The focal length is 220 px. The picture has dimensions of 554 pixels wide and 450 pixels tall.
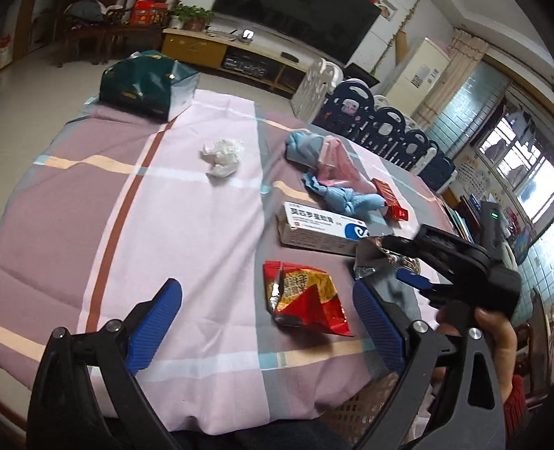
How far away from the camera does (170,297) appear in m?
0.099

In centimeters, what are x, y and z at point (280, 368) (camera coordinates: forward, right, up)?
(15.5, 0.4, -11.8)

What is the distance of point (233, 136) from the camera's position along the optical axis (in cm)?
32.5

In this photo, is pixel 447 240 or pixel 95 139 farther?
pixel 95 139

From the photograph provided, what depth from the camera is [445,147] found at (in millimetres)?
2136

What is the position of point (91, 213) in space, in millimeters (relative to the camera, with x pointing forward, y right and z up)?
(155, -176, 10)

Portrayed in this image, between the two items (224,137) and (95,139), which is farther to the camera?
(224,137)

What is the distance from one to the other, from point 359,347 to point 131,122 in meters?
0.414

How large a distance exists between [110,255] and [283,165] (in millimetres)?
269

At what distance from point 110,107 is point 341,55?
2718 millimetres

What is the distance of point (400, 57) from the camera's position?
1927mm

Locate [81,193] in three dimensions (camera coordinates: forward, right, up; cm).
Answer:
(15.8, -19.7, 3.1)

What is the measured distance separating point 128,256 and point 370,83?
2967 millimetres

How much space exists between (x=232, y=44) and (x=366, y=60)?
1679mm

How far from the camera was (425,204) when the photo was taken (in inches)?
22.96

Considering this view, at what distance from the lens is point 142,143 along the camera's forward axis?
0.234 m

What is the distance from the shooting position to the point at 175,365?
0.113m

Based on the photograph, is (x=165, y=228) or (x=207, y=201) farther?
(x=207, y=201)

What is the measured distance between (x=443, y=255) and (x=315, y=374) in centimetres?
15.7

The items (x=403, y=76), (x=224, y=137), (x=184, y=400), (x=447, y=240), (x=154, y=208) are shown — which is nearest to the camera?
(x=184, y=400)

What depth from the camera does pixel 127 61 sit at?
21.8 cm

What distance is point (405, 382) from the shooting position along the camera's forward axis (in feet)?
0.149

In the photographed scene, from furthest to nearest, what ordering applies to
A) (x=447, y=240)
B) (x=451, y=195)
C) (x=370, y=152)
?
(x=451, y=195), (x=370, y=152), (x=447, y=240)
